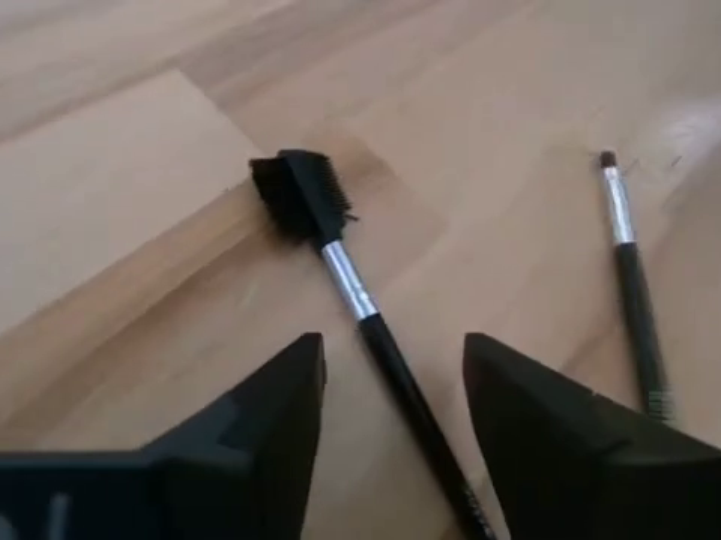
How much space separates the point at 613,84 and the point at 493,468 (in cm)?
16.3

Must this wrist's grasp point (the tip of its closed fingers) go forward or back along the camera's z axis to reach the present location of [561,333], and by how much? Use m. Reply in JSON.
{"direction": "forward", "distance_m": 0.022}

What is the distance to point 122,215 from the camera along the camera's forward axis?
0.113 metres

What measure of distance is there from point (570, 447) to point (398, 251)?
0.073 m

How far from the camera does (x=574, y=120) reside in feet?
0.563

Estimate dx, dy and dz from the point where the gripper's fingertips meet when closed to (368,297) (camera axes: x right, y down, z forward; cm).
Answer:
(-0.6, -1.3, 0.7)

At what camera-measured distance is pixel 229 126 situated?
13.1 centimetres

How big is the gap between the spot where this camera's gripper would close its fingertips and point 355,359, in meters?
0.010

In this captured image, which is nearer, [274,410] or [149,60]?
[274,410]

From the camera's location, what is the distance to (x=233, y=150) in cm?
12.9

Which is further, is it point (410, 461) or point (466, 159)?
point (466, 159)

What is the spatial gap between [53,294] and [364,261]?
70 mm

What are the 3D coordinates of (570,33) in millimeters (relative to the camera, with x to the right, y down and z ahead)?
(84, -95, 195)

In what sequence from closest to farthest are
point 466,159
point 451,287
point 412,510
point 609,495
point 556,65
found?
point 609,495 → point 412,510 → point 451,287 → point 466,159 → point 556,65

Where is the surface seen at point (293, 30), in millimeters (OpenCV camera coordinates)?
(-21, -76, 154)

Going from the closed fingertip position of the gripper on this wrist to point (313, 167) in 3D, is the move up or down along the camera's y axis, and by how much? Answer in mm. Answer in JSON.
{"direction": "up", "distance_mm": 46}

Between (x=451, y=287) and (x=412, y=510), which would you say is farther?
(x=451, y=287)

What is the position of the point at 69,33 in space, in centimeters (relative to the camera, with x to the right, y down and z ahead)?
(-7.9, -6.5, 13.1)

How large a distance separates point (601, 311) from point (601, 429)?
8.4 centimetres

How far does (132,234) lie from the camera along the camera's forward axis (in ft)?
0.365

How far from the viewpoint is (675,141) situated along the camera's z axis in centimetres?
18.3

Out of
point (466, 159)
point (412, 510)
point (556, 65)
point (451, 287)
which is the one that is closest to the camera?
point (412, 510)

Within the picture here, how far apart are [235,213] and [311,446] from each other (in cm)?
6.0

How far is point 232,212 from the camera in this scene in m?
0.121

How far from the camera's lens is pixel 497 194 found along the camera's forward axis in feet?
0.483

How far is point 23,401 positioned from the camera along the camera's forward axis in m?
0.091

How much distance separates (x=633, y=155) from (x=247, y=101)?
5.24 inches
